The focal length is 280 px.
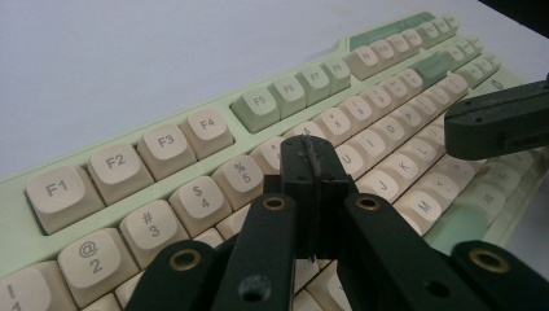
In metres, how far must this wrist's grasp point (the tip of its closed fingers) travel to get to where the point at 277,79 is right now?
0.053

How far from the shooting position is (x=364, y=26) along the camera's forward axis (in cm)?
28.2

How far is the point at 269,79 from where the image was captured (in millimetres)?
146

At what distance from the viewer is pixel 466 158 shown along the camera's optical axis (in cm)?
12.6

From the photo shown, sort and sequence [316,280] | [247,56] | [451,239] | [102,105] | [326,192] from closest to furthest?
[326,192]
[316,280]
[451,239]
[102,105]
[247,56]

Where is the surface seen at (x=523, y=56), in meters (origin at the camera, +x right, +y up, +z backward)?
(0.281, 0.112, -0.315)

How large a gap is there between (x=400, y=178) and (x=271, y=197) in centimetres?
8.5

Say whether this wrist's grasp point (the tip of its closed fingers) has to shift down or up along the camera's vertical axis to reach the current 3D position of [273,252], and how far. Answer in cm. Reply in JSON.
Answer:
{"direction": "down", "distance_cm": 1.7}

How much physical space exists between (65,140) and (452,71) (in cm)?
25.6

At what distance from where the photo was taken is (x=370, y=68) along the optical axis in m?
0.175

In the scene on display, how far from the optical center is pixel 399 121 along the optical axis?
6.21 inches

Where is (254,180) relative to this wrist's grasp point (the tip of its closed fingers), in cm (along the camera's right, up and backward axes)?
(-1.8, -0.8, -0.1)

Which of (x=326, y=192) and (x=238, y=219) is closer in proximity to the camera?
(x=326, y=192)

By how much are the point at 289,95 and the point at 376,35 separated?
11.3cm

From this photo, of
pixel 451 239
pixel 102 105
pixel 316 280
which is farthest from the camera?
pixel 102 105

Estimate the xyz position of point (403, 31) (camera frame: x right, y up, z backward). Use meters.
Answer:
(0.093, 0.090, -0.202)

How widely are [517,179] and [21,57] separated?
0.298 m

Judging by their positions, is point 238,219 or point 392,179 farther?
point 392,179

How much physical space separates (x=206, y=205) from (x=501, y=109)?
12.8 centimetres

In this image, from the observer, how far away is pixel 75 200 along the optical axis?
9.2cm

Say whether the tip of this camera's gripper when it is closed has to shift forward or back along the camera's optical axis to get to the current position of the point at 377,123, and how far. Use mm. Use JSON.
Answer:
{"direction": "forward", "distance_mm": 40}

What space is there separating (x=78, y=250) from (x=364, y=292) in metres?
0.083

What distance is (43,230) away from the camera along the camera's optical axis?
9.2 centimetres

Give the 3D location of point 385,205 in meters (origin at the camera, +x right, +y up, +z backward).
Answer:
(0.028, -0.013, -0.071)

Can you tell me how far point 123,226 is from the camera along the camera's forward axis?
9.3 centimetres

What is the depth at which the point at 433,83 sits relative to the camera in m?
0.190

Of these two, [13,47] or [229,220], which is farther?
[13,47]
